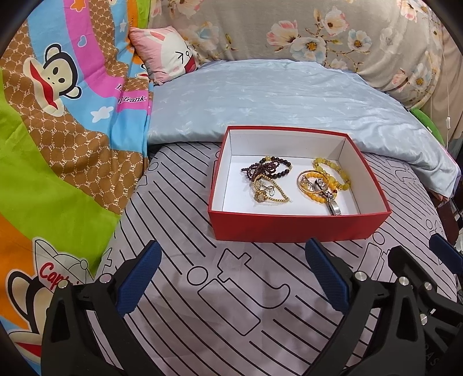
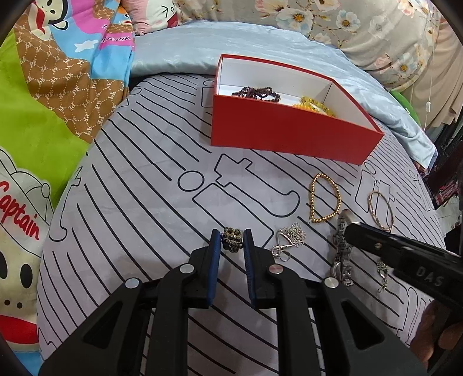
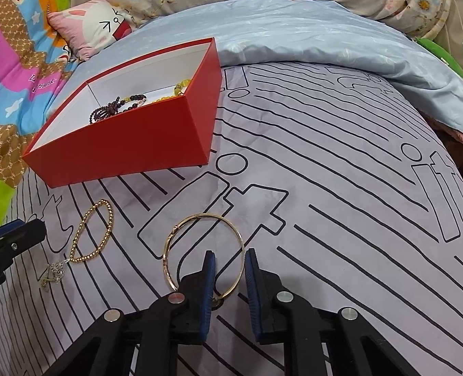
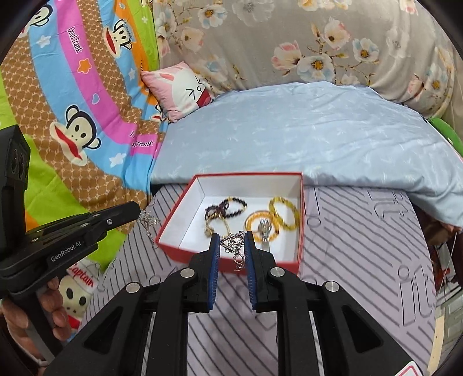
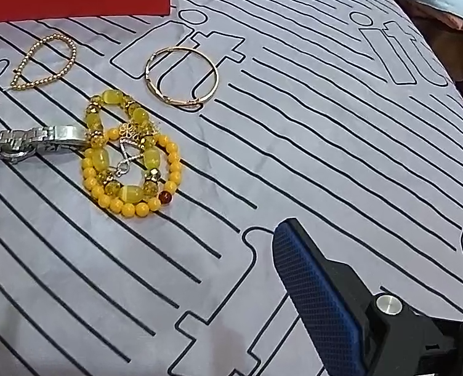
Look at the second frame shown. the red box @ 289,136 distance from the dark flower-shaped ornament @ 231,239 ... 130 mm
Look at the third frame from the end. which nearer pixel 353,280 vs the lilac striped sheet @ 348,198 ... Pixel 353,280
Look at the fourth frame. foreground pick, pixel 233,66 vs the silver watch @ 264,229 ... The silver watch @ 264,229
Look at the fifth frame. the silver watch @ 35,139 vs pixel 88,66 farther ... Pixel 88,66
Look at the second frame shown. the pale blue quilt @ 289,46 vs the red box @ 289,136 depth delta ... 373 mm
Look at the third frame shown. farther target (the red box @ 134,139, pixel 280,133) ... Pixel 280,133
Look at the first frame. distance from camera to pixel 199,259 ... 206 mm
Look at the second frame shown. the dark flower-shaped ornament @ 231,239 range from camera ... 126 mm
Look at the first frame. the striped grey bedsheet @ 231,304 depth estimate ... 167 mm
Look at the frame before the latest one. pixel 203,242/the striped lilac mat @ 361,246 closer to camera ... The striped lilac mat @ 361,246
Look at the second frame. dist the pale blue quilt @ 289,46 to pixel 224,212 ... 781 mm
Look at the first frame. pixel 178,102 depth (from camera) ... 462 mm
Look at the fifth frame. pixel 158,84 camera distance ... 262 mm
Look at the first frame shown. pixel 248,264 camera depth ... 199 mm
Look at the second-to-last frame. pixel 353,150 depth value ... 371 mm
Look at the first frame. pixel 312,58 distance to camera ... 765 mm
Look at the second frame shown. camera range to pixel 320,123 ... 169 mm
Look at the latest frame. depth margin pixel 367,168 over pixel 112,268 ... 62 mm
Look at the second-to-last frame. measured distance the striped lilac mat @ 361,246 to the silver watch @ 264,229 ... 180 mm
